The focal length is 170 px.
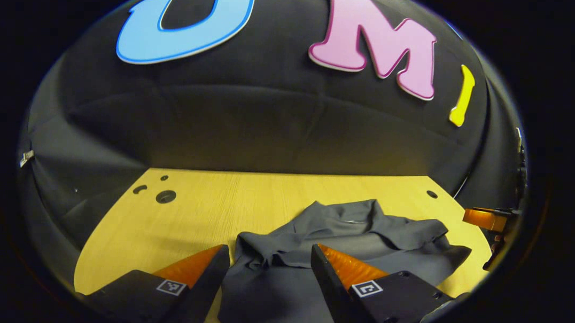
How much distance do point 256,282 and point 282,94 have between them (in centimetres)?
36.0

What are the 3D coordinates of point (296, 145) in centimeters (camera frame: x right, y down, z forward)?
(2.1, -4.3, 39.9)

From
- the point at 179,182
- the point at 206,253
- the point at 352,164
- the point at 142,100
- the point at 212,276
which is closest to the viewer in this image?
the point at 212,276

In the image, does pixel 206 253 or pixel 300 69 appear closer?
pixel 206 253

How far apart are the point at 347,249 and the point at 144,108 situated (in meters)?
0.516

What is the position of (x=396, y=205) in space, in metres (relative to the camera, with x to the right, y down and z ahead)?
(0.304, 0.130, 0.389)

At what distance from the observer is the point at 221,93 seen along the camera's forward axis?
287 mm

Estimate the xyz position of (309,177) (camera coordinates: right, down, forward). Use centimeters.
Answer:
(6.1, 5.0, 47.2)

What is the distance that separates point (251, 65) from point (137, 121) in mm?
294

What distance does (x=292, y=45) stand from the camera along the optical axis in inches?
9.37

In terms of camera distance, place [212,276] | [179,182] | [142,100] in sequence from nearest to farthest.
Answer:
[212,276] < [142,100] < [179,182]

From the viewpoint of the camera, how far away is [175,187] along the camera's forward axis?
0.359m

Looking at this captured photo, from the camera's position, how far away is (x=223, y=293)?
0.154 meters

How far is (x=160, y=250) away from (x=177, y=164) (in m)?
0.280

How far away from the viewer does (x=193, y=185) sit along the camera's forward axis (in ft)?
1.234

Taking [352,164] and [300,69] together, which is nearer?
[300,69]

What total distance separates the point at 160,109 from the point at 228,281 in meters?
0.388

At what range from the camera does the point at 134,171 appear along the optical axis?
0.356 meters

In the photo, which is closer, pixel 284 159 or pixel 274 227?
pixel 274 227

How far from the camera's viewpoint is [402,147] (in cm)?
41.7

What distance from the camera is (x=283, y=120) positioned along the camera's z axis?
349mm

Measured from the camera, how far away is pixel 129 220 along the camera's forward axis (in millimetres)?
224

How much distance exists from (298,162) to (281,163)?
4.4cm
